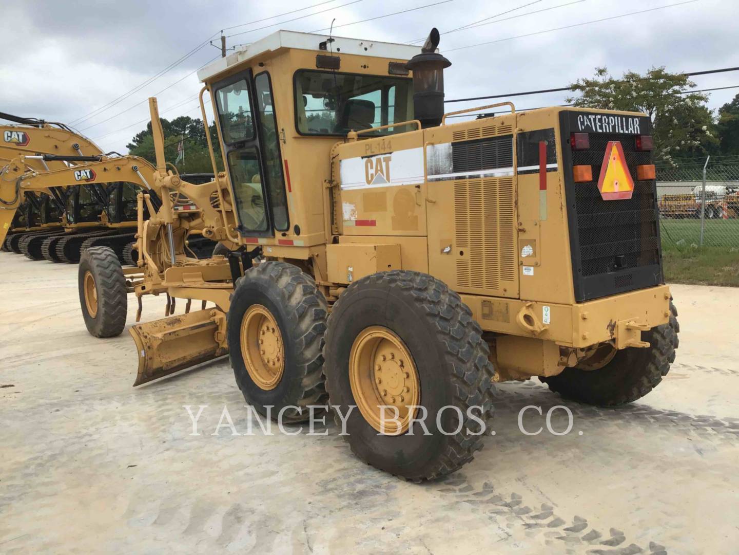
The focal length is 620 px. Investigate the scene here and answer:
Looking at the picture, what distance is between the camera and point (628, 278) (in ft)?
13.1

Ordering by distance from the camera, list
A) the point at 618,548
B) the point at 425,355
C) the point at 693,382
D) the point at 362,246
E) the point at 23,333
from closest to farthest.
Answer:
the point at 618,548 → the point at 425,355 → the point at 362,246 → the point at 693,382 → the point at 23,333

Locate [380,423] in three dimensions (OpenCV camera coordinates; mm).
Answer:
(72, 954, 4035)

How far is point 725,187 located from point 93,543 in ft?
59.2

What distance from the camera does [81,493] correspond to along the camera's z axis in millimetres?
3951

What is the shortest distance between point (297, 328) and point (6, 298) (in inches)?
426

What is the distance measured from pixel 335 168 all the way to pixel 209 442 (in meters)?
2.44

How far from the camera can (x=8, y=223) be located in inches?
400

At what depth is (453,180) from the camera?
4227 mm

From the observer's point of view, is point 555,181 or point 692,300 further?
point 692,300

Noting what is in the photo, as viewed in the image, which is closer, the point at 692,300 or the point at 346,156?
the point at 346,156

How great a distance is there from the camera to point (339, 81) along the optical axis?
17.5 ft

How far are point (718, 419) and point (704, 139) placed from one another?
31808 mm

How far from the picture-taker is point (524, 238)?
3801mm

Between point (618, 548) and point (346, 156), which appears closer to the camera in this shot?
point (618, 548)

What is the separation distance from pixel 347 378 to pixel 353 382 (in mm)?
50

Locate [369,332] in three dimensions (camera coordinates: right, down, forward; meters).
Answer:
(0.00, 0.36, 4.03)

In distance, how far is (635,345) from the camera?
12.7ft

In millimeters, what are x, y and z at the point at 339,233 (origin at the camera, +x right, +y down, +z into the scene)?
(-252, -375, 5258)

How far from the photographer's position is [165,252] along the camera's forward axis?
853cm

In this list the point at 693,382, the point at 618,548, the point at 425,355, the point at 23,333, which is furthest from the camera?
the point at 23,333

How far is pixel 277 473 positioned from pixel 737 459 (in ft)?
9.95

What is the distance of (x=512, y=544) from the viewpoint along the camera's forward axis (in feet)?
10.3
